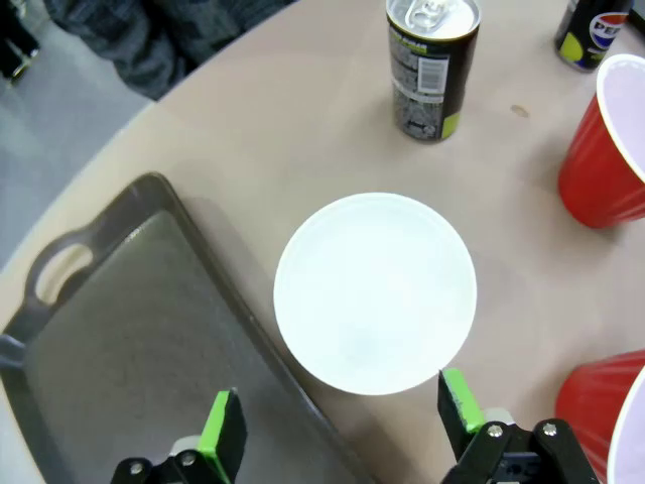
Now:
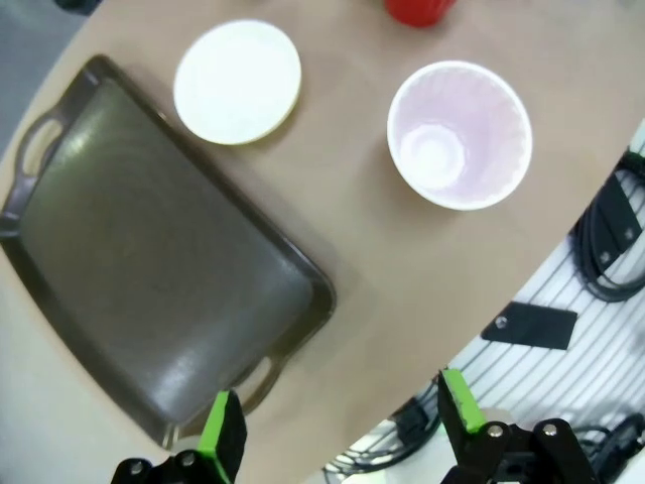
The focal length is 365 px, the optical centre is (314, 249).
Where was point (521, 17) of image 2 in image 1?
out of view
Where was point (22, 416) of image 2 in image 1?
out of view
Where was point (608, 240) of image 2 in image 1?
out of view
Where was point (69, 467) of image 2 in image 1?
out of view
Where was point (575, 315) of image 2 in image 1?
out of view
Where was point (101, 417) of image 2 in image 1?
out of view
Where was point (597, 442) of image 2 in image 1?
out of view
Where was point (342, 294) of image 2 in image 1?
out of view
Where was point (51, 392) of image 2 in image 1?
out of view
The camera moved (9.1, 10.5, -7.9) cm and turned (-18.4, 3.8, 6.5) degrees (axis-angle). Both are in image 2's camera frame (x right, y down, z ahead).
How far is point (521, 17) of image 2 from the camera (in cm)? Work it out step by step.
In image 1: out of view, so can't triangulate
Estimated depth ≈ 29.5 cm
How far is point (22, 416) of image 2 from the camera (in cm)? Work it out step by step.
In image 1: out of view, so can't triangulate
Estimated depth ≈ 39.8 cm
